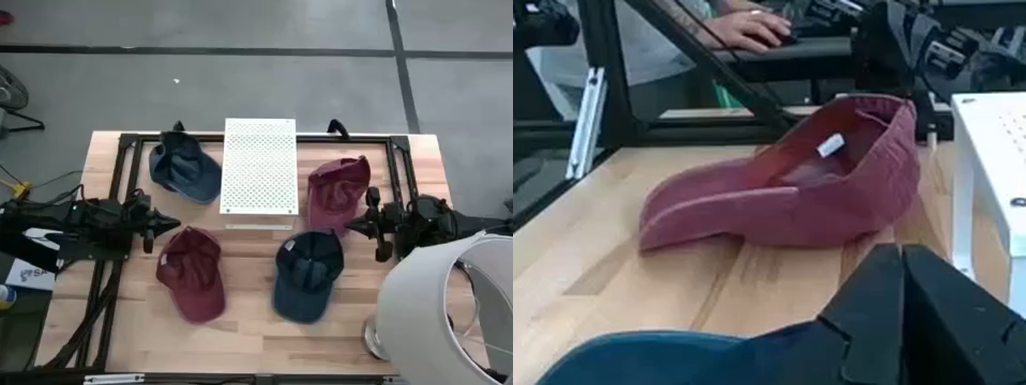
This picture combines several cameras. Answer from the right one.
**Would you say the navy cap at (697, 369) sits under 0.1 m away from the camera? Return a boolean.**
False

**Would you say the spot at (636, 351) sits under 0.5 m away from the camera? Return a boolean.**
True

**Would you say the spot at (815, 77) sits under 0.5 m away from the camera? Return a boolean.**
False

